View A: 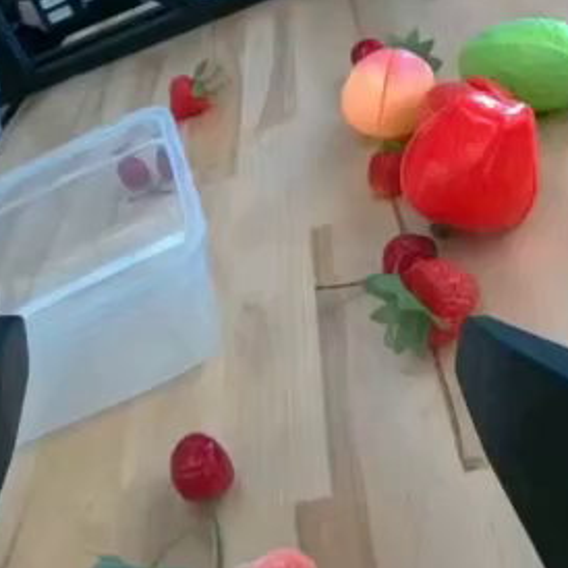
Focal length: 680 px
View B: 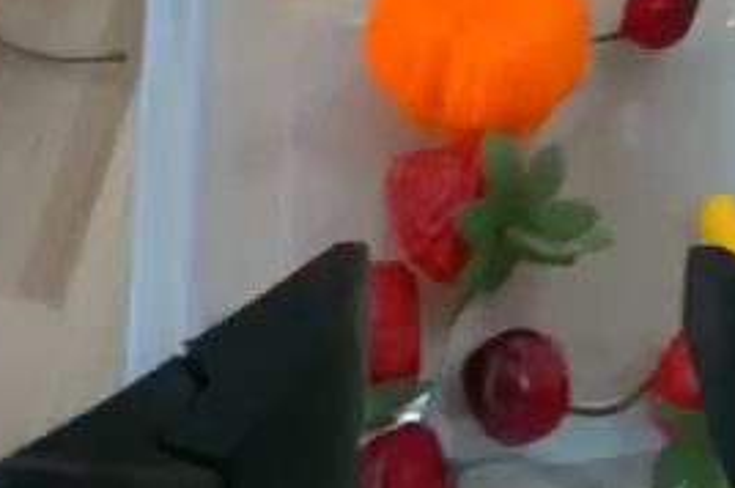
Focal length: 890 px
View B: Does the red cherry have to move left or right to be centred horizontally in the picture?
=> Left.
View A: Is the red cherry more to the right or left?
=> Left.
